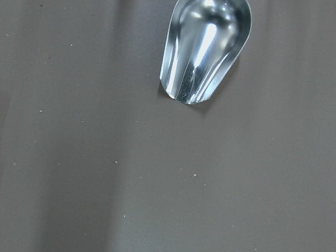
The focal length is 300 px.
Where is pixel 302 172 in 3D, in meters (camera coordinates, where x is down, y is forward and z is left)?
(0.061, 0.395, -0.175)

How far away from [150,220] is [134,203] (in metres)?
0.030

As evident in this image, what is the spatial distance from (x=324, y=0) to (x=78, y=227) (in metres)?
0.448

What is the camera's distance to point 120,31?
0.406m

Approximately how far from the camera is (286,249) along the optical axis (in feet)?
1.252

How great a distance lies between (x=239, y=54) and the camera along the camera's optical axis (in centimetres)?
37.9

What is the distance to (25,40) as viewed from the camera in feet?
1.306

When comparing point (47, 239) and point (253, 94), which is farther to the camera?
point (253, 94)

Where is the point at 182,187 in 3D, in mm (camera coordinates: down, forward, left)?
(79, 385, -19)

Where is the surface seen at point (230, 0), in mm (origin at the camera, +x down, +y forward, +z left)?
(-153, 376, -76)

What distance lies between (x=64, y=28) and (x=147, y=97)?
144mm

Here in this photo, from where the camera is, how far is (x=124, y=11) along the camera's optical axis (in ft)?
1.345

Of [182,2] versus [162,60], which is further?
[162,60]

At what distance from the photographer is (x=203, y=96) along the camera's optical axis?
0.383 m

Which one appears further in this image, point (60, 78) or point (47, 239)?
point (60, 78)

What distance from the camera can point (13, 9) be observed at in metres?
0.402

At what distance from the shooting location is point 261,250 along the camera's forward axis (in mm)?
380

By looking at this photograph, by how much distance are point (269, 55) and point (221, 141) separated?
0.135m

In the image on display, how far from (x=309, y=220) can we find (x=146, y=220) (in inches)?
8.23

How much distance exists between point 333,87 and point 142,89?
10.03 inches

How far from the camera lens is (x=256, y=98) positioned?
0.404m
